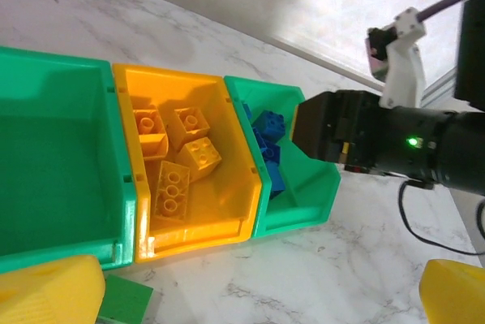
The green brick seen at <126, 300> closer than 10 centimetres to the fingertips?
No.
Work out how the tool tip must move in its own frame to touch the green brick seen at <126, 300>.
Left by 10.8 centimetres, down by 13.7 centimetres, forward by 9.9 centimetres.
